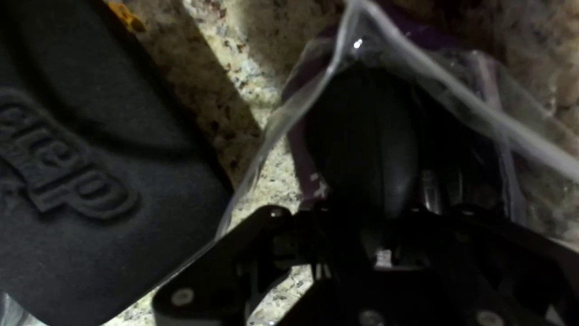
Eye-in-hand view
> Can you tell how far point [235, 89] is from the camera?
7.6 inches
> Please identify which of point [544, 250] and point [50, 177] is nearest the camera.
point [544, 250]
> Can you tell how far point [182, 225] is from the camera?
5.7 inches
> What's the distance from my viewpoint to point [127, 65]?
5.1 inches
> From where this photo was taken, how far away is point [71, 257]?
5.2 inches
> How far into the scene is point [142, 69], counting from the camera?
5.2 inches
